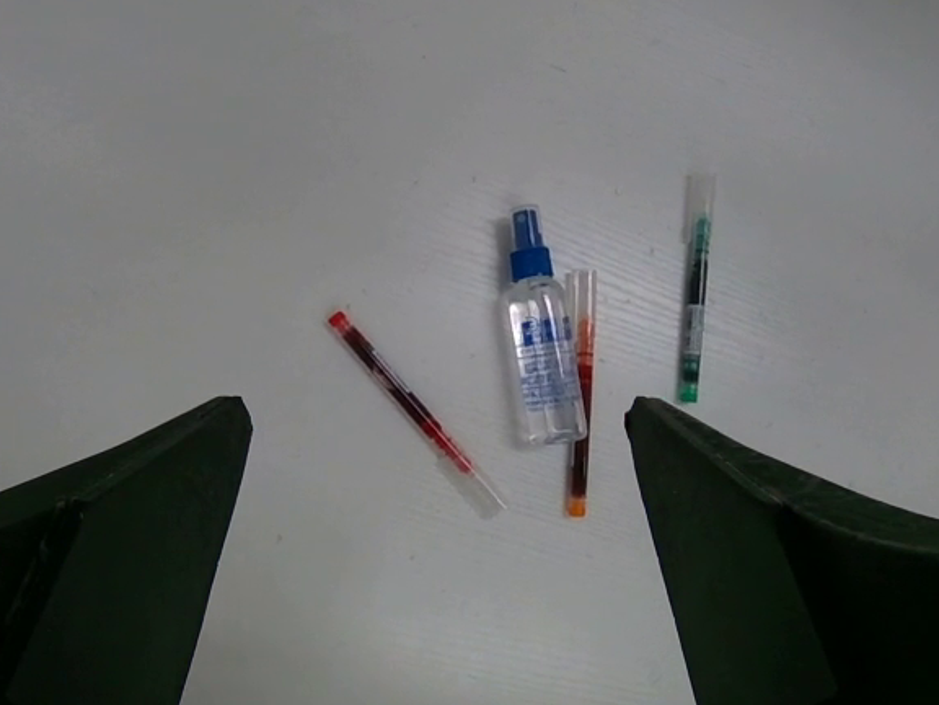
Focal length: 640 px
Q: Which is safer from a crop that removes the top part of the photo, the bottle located at (550, 412) or the blue spray cap located at (529, 261)?
A: the blue spray cap
B: the bottle
A: B
Q: Rotating the picture 90 degrees counterclockwise, which would sit farther left, the blue spray cap located at (529, 261) or the bottle located at (550, 412)?
A: the bottle
B: the blue spray cap
A: B
